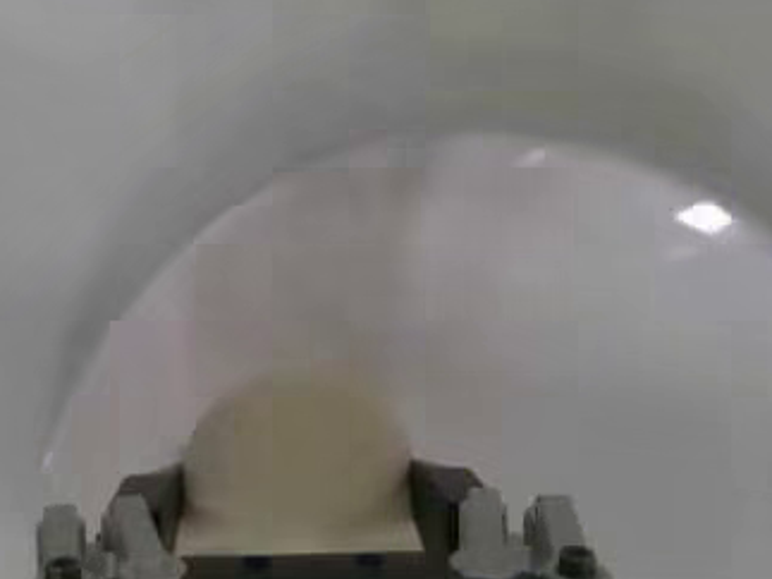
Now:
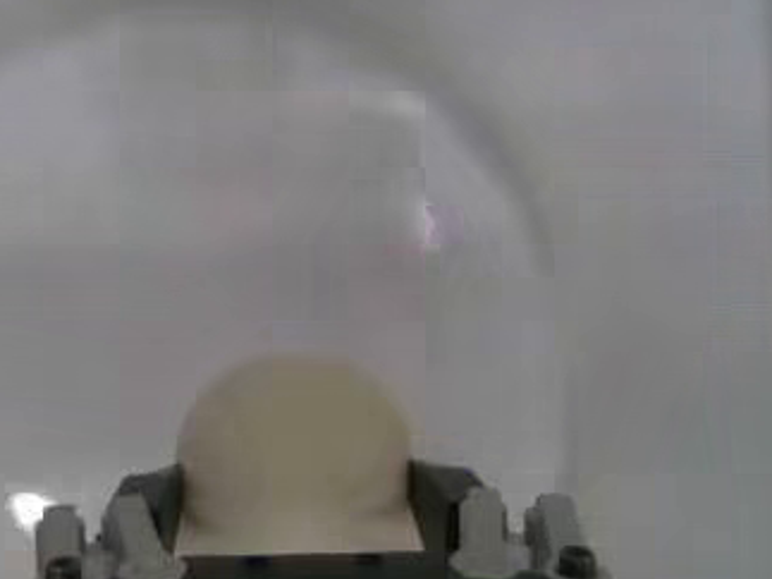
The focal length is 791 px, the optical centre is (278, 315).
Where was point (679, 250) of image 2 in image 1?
out of view
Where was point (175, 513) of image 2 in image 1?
on the gripper
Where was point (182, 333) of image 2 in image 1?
hidden
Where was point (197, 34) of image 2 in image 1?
[567, 169]
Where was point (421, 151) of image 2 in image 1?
out of view
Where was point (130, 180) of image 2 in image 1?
[439, 319]
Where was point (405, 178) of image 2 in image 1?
[771, 390]
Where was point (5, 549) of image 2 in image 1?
out of view
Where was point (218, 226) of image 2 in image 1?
[528, 394]
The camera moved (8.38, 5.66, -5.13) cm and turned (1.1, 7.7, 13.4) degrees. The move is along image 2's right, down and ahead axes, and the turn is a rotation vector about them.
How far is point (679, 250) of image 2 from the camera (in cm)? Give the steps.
In image 1: out of view, so can't triangulate
Estimated depth ≈ 38.3 cm
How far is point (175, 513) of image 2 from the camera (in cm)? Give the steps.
In image 1: it moves with the camera, so can't triangulate
Estimated depth ≈ 22.3 cm
